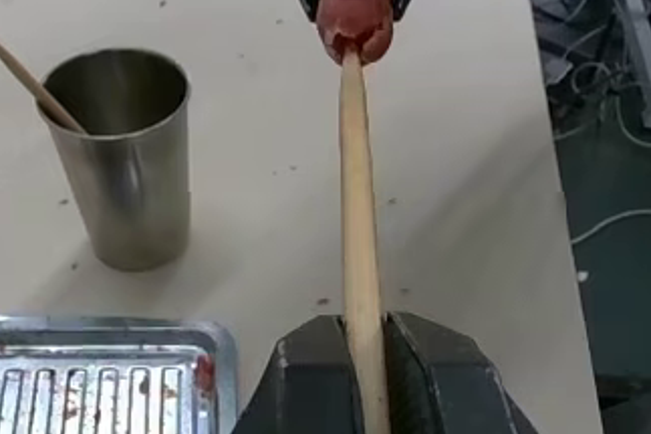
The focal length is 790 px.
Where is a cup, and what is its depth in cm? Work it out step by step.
Pixel: (127, 95)
Opposite edges: (113, 49), (113, 267)
Size in the image = 267 − 49 = 218 px
Real size ≈ 9.3 cm
Distance = focal length × real size / size in the image = 790 × 9.3 / 218 = 33.7 cm
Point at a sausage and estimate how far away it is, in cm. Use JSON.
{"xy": [355, 7], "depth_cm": 16.1}
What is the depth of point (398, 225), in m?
0.37
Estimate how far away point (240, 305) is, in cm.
33.9
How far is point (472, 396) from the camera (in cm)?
7.2
